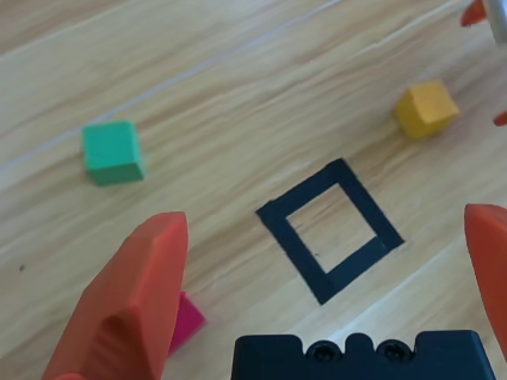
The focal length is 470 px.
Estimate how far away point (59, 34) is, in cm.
45.5
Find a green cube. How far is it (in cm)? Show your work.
Position in the image: (110, 145)
Edges: (107, 123), (116, 183)
Apparent size = sqrt((116 - 107)^2 + (183 - 123)^2) = 61 px
Physical size ≈ 5.2 cm
Depth = focal length * physical size / apparent size = 470 * 5.2 / 61 = 40.1 cm
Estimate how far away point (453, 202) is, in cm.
46.7
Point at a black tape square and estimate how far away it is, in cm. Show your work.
Position in the image: (325, 285)
Edges: (298, 186), (362, 272)
Apparent size = sqrt((362 - 298)^2 + (272 - 186)^2) = 107 px
Physical size ≈ 10.0 cm
Depth = focal length * physical size / apparent size = 470 * 10.0 / 107 = 43.9 cm
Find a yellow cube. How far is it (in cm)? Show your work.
Position in the image: (425, 109)
Edges: (399, 124), (449, 95)
Apparent size = sqrt((449 - 399)^2 + (124 - 95)^2) = 58 px
Physical size ≈ 5.5 cm
Depth = focal length * physical size / apparent size = 470 * 5.5 / 58 = 44.6 cm
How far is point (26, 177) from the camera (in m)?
0.407
